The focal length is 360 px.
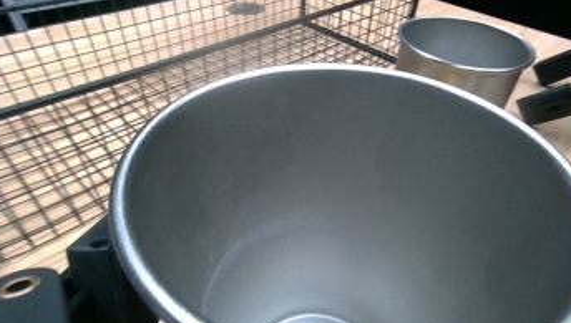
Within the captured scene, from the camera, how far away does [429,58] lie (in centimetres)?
19.4

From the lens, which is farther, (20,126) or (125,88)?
(125,88)

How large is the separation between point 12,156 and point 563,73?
45.8cm

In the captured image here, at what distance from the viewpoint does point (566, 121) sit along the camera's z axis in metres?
0.297

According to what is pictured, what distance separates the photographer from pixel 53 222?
0.206 m

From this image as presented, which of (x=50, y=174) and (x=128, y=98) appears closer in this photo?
(x=50, y=174)

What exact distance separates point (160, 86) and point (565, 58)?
0.369 m

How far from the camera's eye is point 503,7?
934 mm

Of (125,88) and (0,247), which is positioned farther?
(125,88)

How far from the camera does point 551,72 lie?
0.334 m

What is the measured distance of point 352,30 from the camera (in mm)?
431

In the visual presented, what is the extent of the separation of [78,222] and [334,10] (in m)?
0.216

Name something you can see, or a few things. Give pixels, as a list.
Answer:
- cup [362, 222]
- basket [72, 139]

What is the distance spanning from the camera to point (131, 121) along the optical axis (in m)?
0.280

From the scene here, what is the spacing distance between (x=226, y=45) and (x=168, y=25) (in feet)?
0.842

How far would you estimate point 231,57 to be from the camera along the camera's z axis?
35.4cm

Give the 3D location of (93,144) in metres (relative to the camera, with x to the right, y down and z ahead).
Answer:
(-0.136, -0.012, 0.260)

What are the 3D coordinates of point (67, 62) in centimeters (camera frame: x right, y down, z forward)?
(-20.7, -9.5, 35.2)
